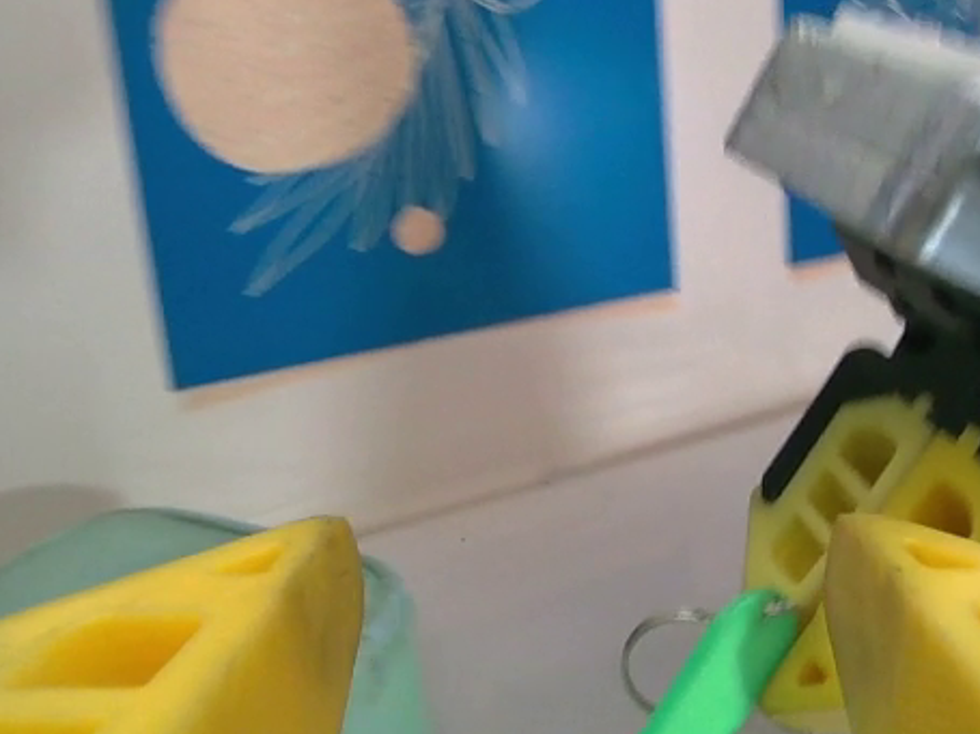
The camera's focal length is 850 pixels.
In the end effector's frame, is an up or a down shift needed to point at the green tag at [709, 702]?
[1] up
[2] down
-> 2
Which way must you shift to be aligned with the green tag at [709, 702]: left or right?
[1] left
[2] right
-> 2
